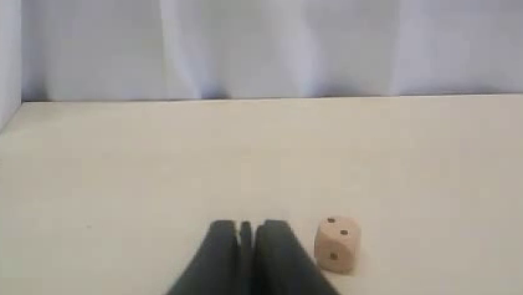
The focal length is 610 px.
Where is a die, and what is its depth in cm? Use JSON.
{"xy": [337, 244], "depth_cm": 42.3}
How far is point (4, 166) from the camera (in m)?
0.57
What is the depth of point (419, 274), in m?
0.43
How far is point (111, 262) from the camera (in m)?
0.45
